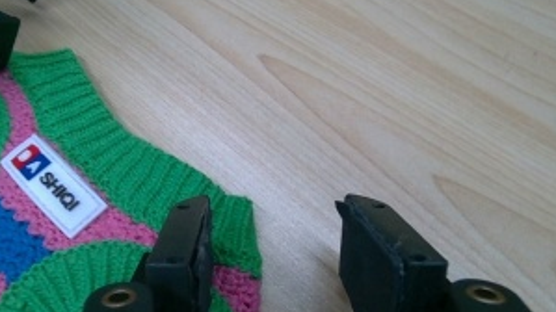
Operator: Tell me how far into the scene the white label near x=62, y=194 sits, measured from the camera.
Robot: The camera is 11.9cm from the white label near x=62, y=194.
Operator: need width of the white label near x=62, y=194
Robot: 1.4cm
